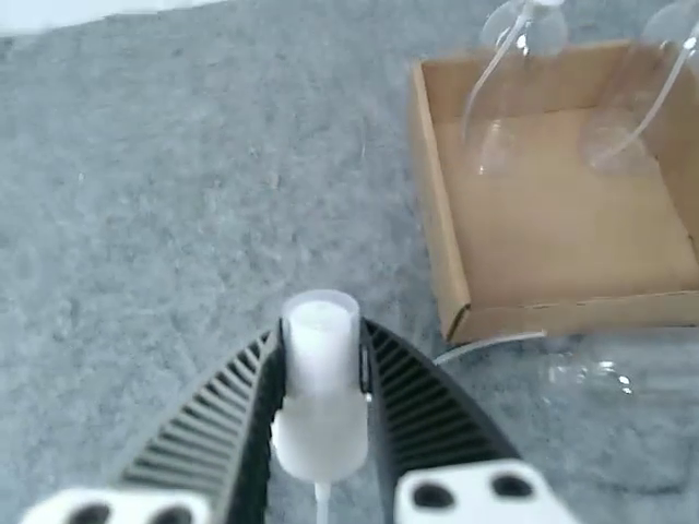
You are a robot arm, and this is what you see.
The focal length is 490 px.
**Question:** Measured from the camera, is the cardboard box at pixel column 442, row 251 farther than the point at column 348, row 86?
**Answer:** no

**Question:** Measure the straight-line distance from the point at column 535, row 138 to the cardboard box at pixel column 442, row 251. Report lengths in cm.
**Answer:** approx 15.4 cm

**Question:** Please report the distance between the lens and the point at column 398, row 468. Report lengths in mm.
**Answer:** 82 mm.

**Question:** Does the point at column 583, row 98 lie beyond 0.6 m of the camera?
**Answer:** no

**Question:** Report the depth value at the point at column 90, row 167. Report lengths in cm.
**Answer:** I'd say 38.0 cm.

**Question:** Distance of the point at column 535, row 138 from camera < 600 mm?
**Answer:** yes

